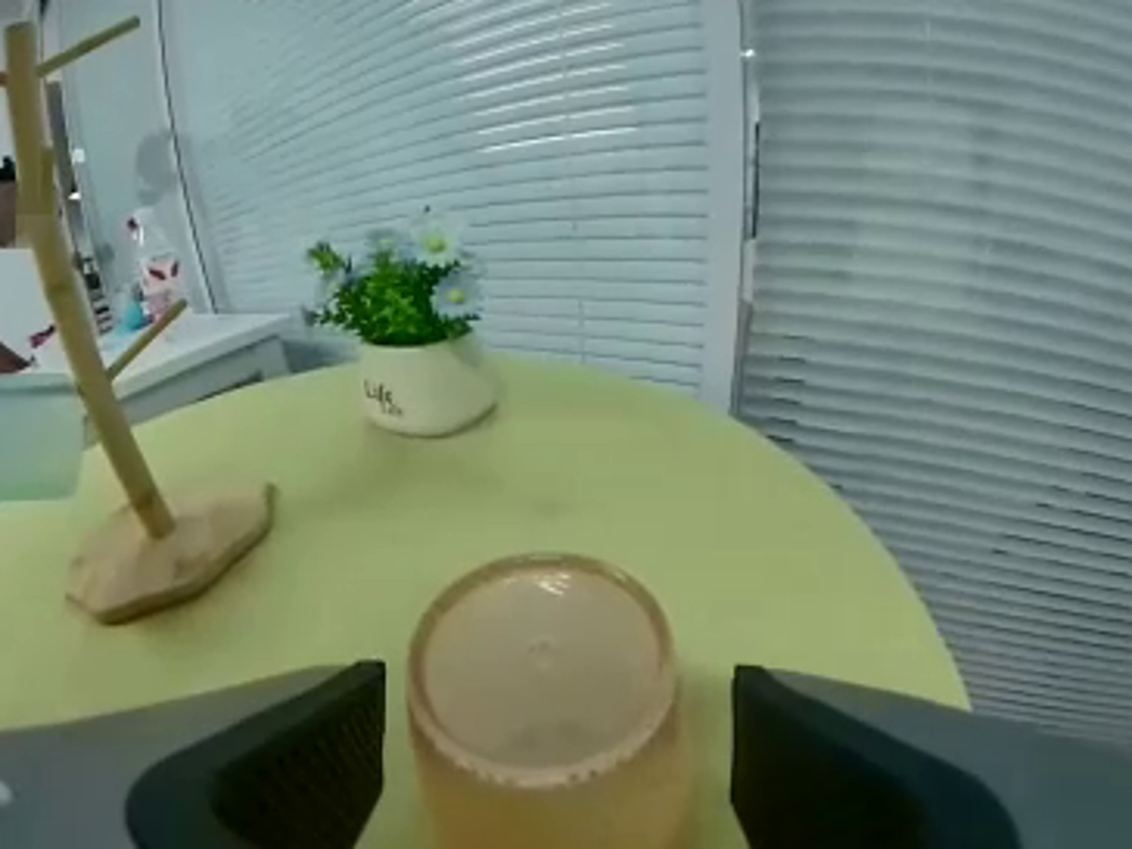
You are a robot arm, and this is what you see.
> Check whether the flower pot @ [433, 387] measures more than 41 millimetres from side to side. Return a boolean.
True
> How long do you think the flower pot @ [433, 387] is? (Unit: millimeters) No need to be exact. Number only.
116
